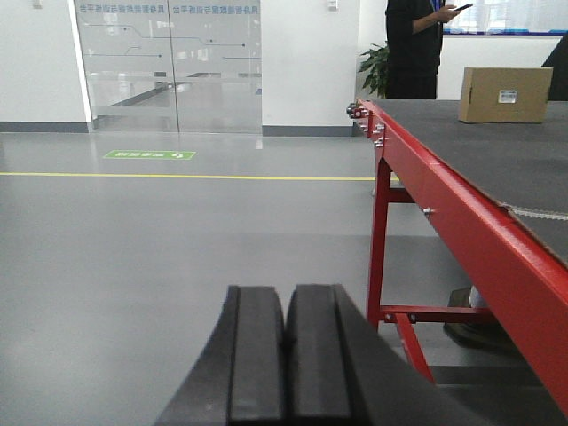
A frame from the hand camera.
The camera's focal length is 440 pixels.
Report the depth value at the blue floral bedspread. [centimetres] not in this picture
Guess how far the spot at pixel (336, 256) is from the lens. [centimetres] 210 centimeters
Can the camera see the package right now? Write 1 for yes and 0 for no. 1
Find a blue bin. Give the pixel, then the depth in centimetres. blue bin not found
